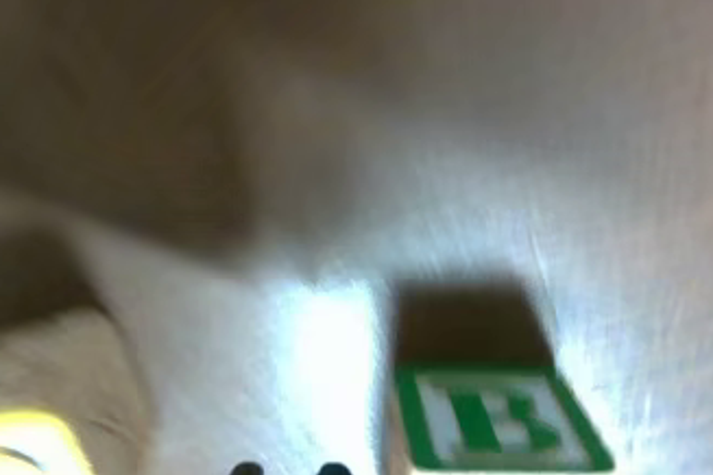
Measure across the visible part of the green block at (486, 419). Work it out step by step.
True span ≈ 3.0 cm
Edge pixels: (402, 419), (587, 419)
Span in pixels = 587 - 402 = 185 px
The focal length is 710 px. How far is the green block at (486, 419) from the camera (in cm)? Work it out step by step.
Depth = focal length * true span / span in pixels = 710 * 3.0 / 185 = 11.5 cm
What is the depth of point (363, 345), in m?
0.127
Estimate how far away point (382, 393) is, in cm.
13.1
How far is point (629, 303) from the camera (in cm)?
12.2
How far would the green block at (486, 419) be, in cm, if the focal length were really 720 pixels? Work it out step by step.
Depth = focal length * true span / span in pixels = 720 * 3.0 / 185 = 11.7 cm
